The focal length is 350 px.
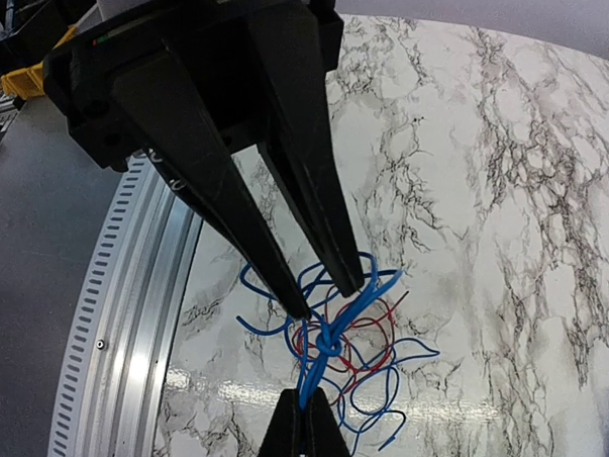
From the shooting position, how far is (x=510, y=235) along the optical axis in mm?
307

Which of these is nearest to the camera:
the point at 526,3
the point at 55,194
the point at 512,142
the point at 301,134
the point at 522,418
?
the point at 301,134

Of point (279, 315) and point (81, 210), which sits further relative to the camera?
point (81, 210)

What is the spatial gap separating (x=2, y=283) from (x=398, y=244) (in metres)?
0.490

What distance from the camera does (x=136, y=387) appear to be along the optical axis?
0.273 m

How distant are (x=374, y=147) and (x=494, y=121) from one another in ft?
0.541

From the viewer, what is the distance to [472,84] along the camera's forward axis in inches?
16.00

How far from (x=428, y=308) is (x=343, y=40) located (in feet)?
1.304

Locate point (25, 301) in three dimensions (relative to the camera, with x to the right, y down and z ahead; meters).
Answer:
(-0.338, 0.089, 0.323)

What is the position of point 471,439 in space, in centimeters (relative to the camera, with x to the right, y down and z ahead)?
(13.7, 17.3, 22.8)

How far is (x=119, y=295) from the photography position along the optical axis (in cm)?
31.6

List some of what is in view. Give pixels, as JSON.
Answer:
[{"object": "knot", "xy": [328, 344]}, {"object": "cables", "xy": [361, 363]}]

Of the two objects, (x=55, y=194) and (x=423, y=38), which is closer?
(x=55, y=194)

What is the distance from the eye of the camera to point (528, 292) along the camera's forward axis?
278 millimetres

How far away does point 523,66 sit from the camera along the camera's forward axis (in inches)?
16.69

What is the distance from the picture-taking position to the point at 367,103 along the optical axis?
400mm

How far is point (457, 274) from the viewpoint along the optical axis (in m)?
0.295

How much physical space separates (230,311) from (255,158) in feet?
0.555
